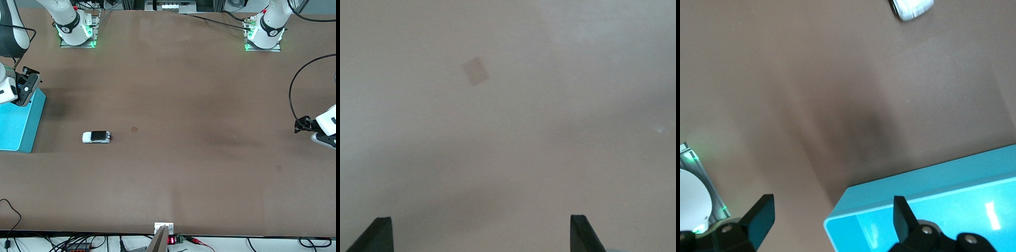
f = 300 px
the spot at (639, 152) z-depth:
38.8 cm
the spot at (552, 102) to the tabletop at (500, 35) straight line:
10.5 cm
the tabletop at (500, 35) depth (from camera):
35.9 cm
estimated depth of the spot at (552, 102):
37.4 cm
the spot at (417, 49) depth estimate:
35.6 cm
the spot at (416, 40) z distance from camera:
35.5 cm
